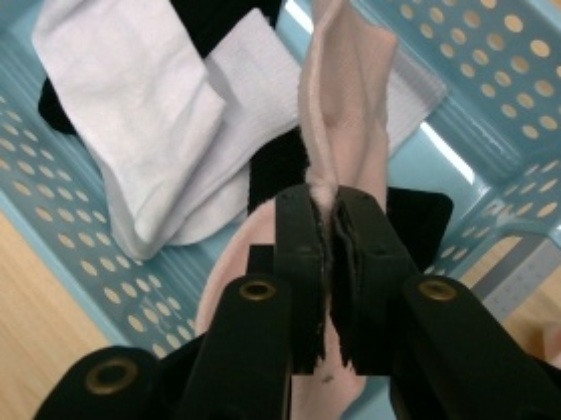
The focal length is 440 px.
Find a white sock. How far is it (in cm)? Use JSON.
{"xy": [143, 103], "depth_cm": 23.4}
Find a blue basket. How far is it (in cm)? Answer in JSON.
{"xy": [539, 141], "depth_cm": 22.0}
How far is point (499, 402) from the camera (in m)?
0.05
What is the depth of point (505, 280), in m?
0.16
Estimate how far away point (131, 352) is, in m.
0.06
